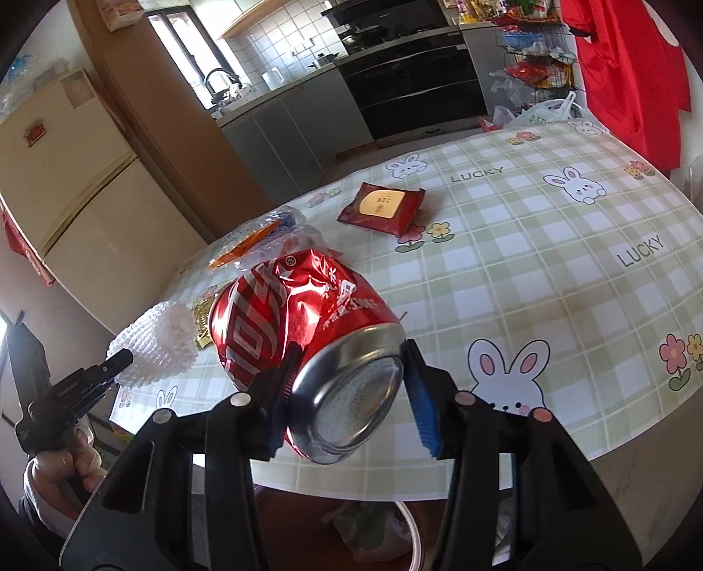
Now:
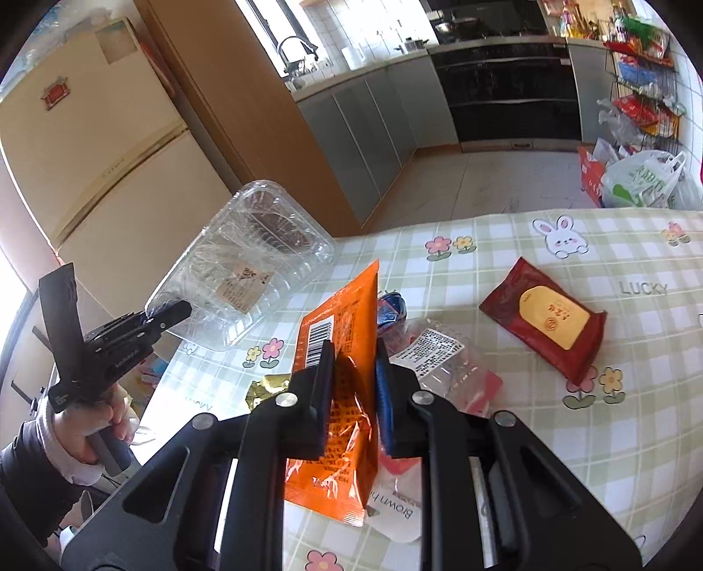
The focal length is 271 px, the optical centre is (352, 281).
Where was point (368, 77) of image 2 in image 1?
[284, 95]
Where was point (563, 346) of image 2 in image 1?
[388, 217]
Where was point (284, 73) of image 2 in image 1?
[211, 103]
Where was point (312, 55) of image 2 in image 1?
[236, 84]
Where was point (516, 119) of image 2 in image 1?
[423, 109]
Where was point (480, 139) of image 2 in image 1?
[393, 134]
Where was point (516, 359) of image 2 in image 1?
[359, 238]
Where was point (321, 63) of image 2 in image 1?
[245, 90]
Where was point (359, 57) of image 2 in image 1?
[277, 79]
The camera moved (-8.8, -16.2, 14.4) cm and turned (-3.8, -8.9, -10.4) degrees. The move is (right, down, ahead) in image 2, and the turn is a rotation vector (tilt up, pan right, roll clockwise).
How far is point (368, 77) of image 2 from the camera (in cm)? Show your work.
Same point in image 1: (284, 95)
Lens distortion: too large to triangulate
Depth ≈ 123.1 cm
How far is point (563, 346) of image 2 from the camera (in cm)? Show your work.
Same point in image 1: (388, 217)
Lens distortion: too large to triangulate
Depth ≈ 20.2 cm
